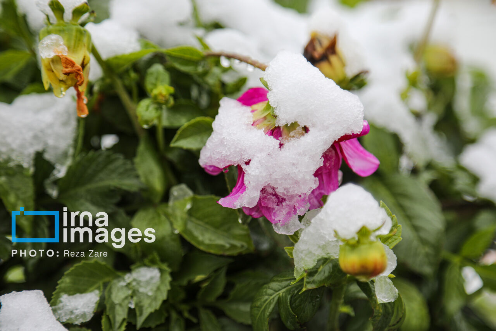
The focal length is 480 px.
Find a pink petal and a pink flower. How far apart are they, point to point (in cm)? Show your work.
Pink petal: pixel (326, 177), depth ≈ 20.5 cm
Pink flower: pixel (322, 174), depth ≈ 20.6 cm
Difference across the image ≈ 0.2 cm
Depth difference = 20.6 − 20.5 = 0.1 cm
Total distance = √(difference across the image² + depth difference²) = √(0.2² + 0.1²) = 0.2 cm
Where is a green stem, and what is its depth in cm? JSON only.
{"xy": [120, 92], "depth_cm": 25.4}
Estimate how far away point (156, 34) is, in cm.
31.0
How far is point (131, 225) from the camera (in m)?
0.253
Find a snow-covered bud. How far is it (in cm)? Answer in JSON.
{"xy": [363, 257], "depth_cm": 17.2}
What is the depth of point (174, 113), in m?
0.257
